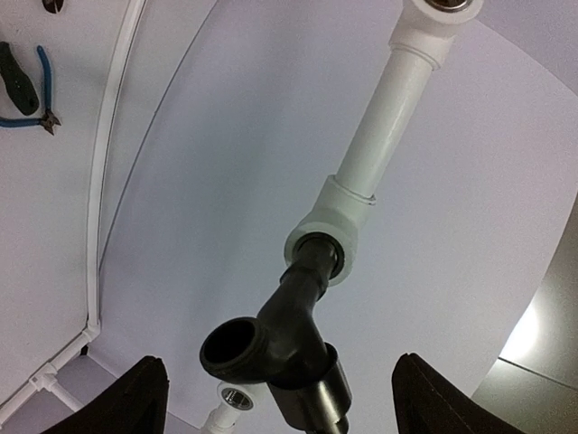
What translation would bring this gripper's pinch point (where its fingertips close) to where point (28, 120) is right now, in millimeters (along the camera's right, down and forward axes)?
(-322, -175, 195)

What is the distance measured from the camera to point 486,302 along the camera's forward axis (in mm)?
542

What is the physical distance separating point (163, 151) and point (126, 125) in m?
0.109

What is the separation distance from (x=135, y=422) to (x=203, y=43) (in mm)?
666

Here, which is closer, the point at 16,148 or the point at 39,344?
the point at 16,148

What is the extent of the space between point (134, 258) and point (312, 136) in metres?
0.456

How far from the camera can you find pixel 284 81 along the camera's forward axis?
55.5cm

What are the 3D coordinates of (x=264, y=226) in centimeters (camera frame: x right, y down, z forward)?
(-3.5, 1.7, 58.3)

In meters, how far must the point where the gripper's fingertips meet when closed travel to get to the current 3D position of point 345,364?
0.569

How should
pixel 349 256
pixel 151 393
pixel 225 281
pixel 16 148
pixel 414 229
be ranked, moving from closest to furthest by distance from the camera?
pixel 151 393 < pixel 349 256 < pixel 16 148 < pixel 414 229 < pixel 225 281

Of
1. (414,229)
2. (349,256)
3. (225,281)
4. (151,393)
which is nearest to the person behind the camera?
(151,393)

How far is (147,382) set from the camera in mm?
77

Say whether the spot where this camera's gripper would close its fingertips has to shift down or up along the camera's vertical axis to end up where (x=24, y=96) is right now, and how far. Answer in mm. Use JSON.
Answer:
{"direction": "up", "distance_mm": 190}

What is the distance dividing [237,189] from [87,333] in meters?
0.516

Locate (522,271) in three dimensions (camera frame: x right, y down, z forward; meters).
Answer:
(0.518, 0.117, 0.527)

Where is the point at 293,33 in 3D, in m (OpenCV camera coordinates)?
(0.020, -0.365, 0.544)

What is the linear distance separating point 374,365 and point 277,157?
0.465 m

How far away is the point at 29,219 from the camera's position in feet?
1.175

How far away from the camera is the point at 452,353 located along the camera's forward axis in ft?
1.834

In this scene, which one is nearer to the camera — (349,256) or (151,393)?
(151,393)

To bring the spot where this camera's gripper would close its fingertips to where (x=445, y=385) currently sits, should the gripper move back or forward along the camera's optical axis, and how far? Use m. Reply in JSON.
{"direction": "back", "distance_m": 0.025}

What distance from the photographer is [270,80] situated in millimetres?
558

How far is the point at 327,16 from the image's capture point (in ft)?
1.746

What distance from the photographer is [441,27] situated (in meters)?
0.118

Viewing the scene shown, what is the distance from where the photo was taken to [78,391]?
556 mm

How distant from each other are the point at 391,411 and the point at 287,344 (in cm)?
68.8
